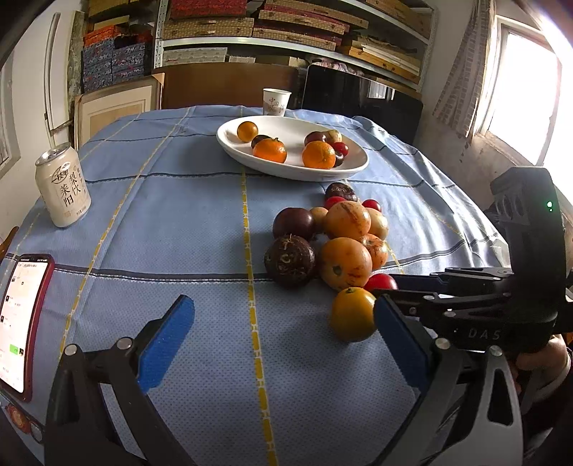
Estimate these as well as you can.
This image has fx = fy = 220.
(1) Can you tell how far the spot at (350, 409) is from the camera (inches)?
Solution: 4.1 in
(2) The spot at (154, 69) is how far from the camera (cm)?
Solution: 85.0 cm
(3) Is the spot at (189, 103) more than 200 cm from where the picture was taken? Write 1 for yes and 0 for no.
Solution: 0
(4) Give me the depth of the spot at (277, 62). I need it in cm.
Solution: 108.0 cm
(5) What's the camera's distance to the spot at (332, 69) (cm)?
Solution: 102.4 cm
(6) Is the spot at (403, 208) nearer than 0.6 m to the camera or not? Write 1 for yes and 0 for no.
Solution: 1
